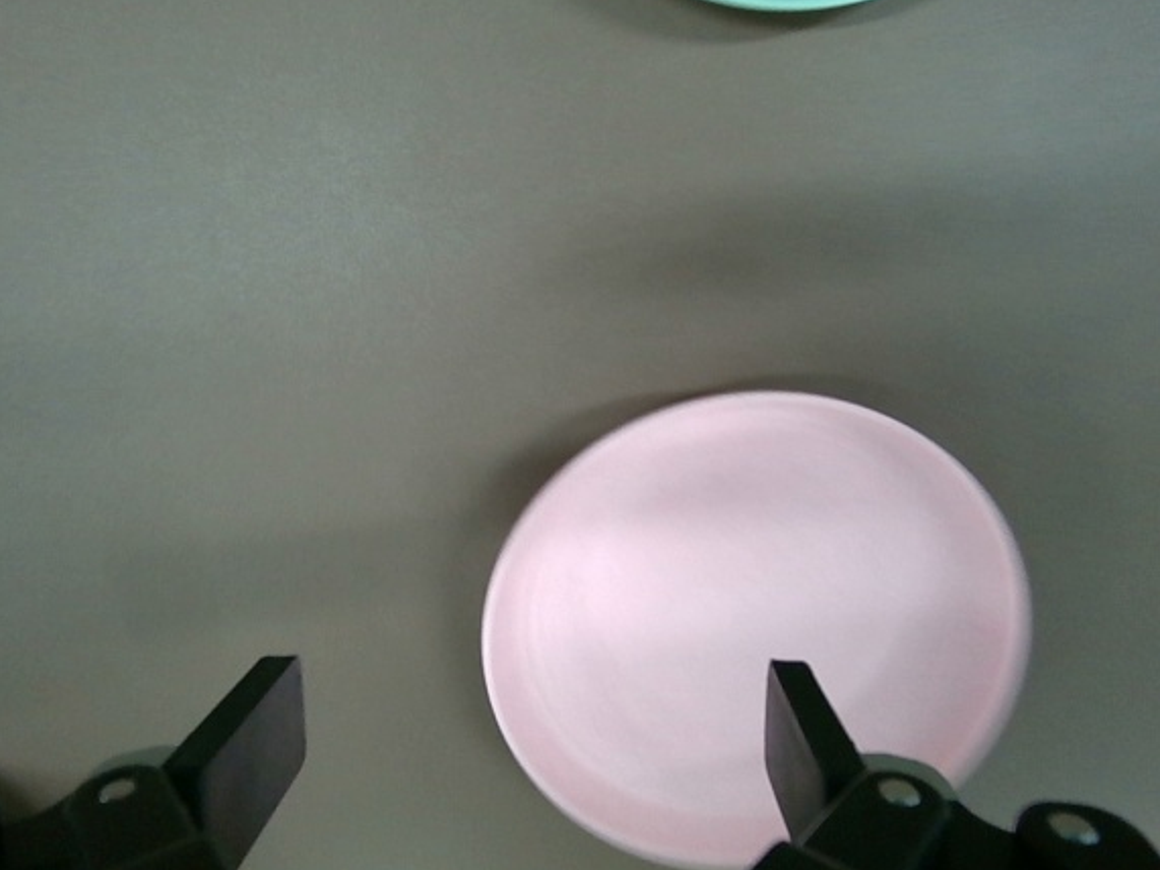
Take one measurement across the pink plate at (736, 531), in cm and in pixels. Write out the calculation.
Real span ~ 20.3 cm
Edge pixels: (498, 721), (1000, 519)
Span in the image = sqrt((1000 - 498)**2 + (721 - 519)**2) = 541 px
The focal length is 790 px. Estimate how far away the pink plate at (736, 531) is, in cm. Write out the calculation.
Depth = focal length * real span / span in the image = 790 * 20.3 / 541 = 29.6 cm
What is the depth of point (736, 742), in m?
0.325
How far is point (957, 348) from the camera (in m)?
0.294
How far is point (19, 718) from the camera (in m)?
0.319
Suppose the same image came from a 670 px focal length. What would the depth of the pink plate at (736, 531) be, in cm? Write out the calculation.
Depth = focal length * real span / span in the image = 670 * 20.3 / 541 = 25.1 cm
